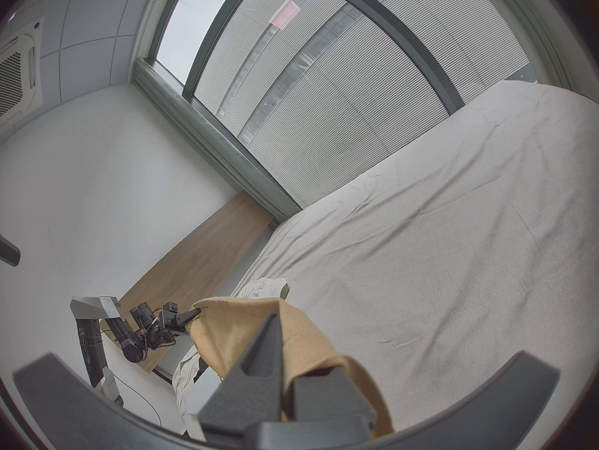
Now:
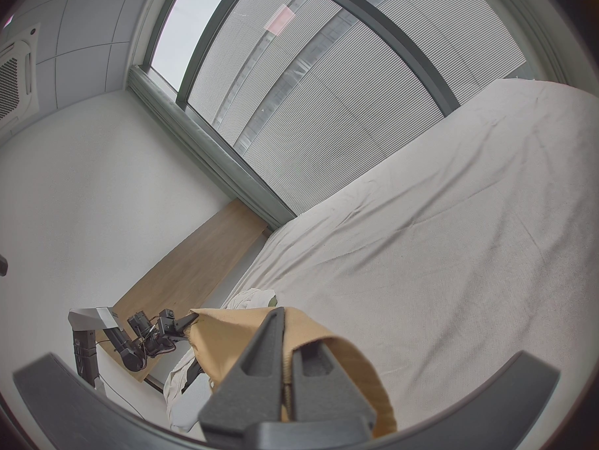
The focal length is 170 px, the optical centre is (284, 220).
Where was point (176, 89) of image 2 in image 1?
[182, 82]
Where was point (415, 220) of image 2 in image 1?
[422, 211]
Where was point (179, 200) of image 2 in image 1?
[187, 192]
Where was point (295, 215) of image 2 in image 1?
[300, 208]
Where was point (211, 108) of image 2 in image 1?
[216, 101]
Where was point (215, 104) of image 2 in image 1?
[219, 97]
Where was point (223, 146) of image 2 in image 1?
[230, 139]
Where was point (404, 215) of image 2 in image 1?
[412, 207]
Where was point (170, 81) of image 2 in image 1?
[176, 74]
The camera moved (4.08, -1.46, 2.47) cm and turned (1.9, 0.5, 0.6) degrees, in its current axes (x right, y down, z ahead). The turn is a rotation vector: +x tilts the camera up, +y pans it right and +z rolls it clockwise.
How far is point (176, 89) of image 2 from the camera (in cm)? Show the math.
In image 1: (182, 82)
Lens distortion: too large to triangulate
Depth: about 132.1 cm
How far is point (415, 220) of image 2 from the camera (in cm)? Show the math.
In image 1: (422, 211)
Lens distortion: too large to triangulate
Depth: about 35.3 cm
